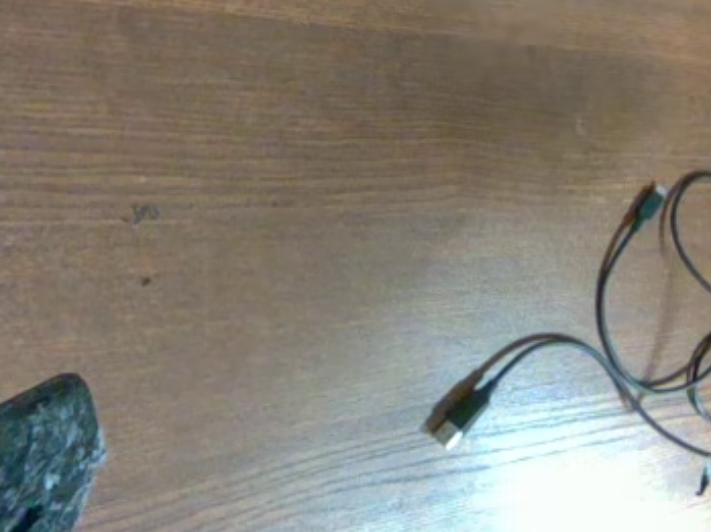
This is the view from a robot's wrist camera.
**Where along the depth axis is the USB plug at (453,414), counting from the camera?**
about 40.6 cm

**Estimate the left/right move needed to align the gripper with the USB plug at (453,414).**
right by 1.6 cm

